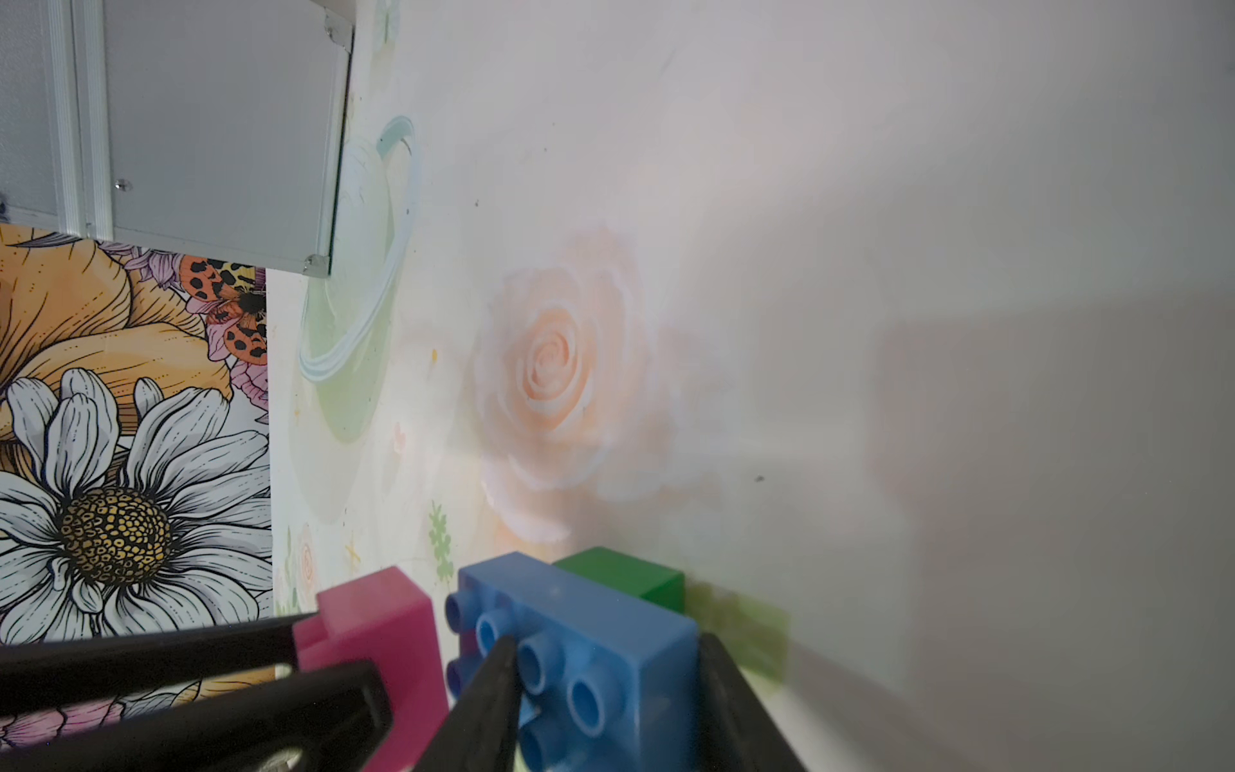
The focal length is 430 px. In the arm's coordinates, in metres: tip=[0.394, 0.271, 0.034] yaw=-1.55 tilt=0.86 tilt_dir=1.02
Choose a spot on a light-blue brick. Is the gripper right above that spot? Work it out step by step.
Light-blue brick: at (606, 650)
Going straight down, the gripper lands at: (608, 650)
Error right in the image ≈ 0.005 m
Error up in the image ≈ 0.004 m
Image right, in the arm's axes = (cos(yaw), sin(yaw)) = (cos(-1.55), sin(-1.55)) = (0.021, -1.000)
Image up, in the arm's axes = (-sin(yaw), cos(yaw)) = (1.000, 0.021)
Move = error right * image right + error up * image up = 0.005 * (0.021, -1.000) + 0.004 * (1.000, 0.021) = (0.004, -0.005) m
Goal = tip + move = (0.394, 0.271) + (0.004, -0.005) = (0.398, 0.266) m
Length of the move = sqrt(0.004^2 + (-0.005)^2) = 0.006 m
Lined up (within 0.02 m)? 0.006 < 0.02, so yes
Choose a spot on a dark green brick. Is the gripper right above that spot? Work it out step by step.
Dark green brick: at (637, 577)
Going straight down, the gripper lands at: (608, 650)
Error right in the image ≈ -0.010 m, after correcting for the viewing angle (in raw pixels, the point is right of the landing spot)
Error up in the image ≈ 0.005 m
Image right, in the arm's axes = (cos(yaw), sin(yaw)) = (cos(-1.55), sin(-1.55)) = (0.021, -1.000)
Image up, in the arm's axes = (-sin(yaw), cos(yaw)) = (1.000, 0.021)
Move = error right * image right + error up * image up = -0.010 * (0.021, -1.000) + 0.005 * (1.000, 0.021) = (0.005, 0.010) m
Goal = tip + move = (0.394, 0.271) + (0.005, 0.010) = (0.399, 0.281) m
Length of the move = sqrt(0.005^2 + 0.010^2) = 0.011 m
Lined up (within 0.02 m)? 0.011 < 0.02, so yes
